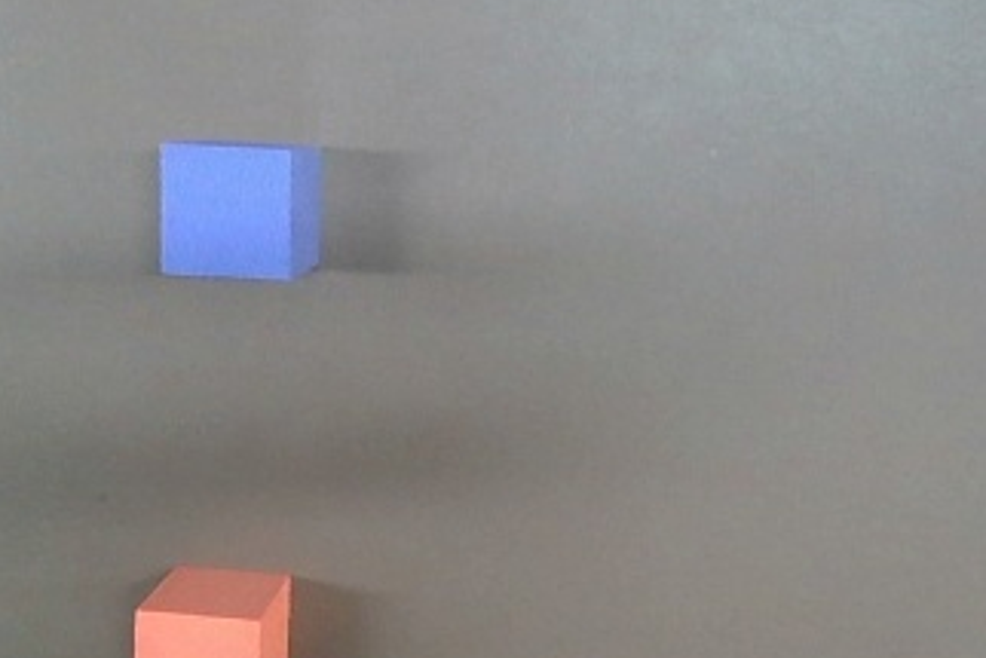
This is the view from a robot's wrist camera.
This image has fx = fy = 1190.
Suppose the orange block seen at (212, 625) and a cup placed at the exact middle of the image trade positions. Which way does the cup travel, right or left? Left.
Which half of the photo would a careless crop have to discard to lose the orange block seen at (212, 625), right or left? Left.
